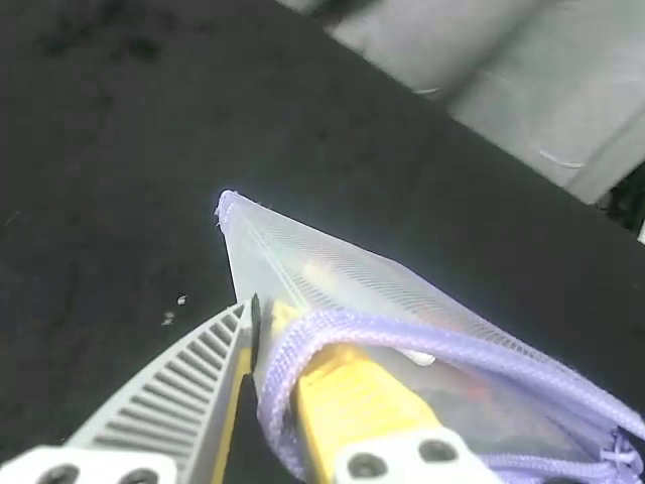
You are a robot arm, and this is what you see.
> Depth of the point at (111, 46) from the viewer (centimetres)? Reply in plain English.
From the viewpoint of this photo, the point at (111, 46) is 34.8 cm away.
> What's the depth to the point at (424, 251) (centimetres)? Reply in plain English.
The range from the camera to the point at (424, 251) is 34.7 cm.
> Figure out the depth difference between the point at (629, 88) and the closer point at (59, 394)
(Unit: centimetres) Reply in plain English.
Subtracting the depth of the point at (59, 394) from that of the point at (629, 88) gives 18.8 cm.
> Which is closer: the point at (366, 136), the point at (52, 385)? Reply in plain English.
Between the point at (366, 136) and the point at (52, 385), the one more in the foreground is the point at (52, 385).
